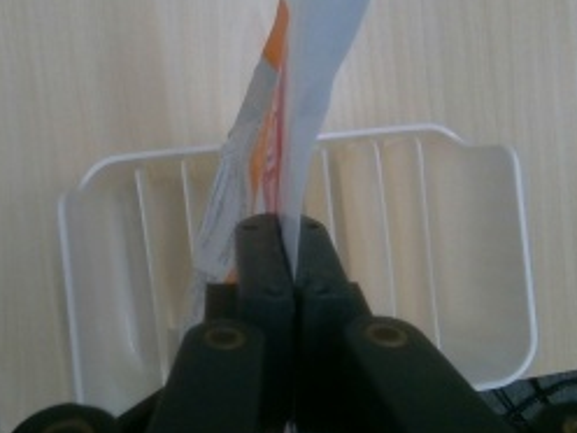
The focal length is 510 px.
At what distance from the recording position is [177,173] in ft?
1.04

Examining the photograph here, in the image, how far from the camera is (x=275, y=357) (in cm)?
7.9

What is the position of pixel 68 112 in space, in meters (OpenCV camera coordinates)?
(-0.140, -0.066, 0.308)

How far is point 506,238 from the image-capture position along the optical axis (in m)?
0.28

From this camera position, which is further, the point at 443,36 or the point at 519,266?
the point at 443,36

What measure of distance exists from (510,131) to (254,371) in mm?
346

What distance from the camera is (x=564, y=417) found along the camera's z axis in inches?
2.35

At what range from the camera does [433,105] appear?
0.35m

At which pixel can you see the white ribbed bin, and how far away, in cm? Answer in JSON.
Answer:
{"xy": [468, 280], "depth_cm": 31.7}

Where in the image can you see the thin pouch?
[296,82]

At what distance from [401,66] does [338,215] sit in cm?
10.9

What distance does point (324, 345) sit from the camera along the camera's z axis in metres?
0.08

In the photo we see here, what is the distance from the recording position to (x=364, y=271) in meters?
0.34

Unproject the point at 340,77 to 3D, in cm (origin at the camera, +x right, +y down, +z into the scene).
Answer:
(3.3, -9.2, 34.2)

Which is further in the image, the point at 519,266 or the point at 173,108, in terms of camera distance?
the point at 173,108

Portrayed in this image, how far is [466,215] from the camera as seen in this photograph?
311 millimetres

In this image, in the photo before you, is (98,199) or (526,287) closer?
(526,287)

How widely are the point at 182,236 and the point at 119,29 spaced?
0.456ft
